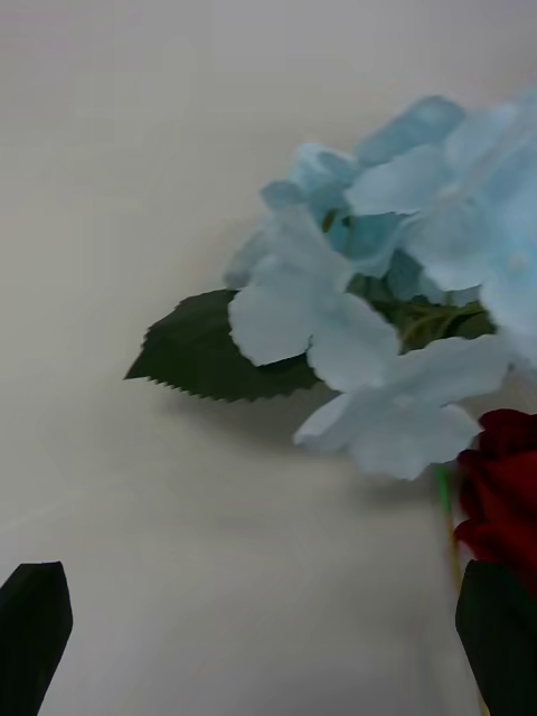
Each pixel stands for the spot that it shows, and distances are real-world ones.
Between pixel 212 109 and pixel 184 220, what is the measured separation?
65mm

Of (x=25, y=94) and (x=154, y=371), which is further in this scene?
(x=25, y=94)

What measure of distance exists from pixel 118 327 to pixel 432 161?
149 millimetres

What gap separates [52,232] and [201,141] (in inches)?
3.45

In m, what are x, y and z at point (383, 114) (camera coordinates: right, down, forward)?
(0.063, -0.132, 0.235)

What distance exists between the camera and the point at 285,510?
0.645 ft

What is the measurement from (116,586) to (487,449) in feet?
0.562

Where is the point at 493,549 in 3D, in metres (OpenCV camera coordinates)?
(0.079, 0.067, 0.151)

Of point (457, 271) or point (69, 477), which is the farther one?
point (69, 477)

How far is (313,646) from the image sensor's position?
188mm

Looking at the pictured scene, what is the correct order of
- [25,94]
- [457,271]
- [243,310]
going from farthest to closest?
[25,94], [243,310], [457,271]

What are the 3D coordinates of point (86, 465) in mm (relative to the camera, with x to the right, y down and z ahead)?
(-79, 48, 194)

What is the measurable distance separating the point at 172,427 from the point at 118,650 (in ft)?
0.312

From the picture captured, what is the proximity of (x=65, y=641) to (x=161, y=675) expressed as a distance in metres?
0.104

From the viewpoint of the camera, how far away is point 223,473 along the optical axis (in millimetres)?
197

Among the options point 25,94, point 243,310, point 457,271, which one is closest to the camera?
point 457,271

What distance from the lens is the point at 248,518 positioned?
0.639 feet

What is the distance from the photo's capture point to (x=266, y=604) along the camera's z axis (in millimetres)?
189

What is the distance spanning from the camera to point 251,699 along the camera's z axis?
18.3cm

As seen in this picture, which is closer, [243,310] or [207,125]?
[243,310]

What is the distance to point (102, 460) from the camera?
0.195 m

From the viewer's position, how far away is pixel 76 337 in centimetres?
20.3

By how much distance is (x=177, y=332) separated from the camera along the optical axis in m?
0.165
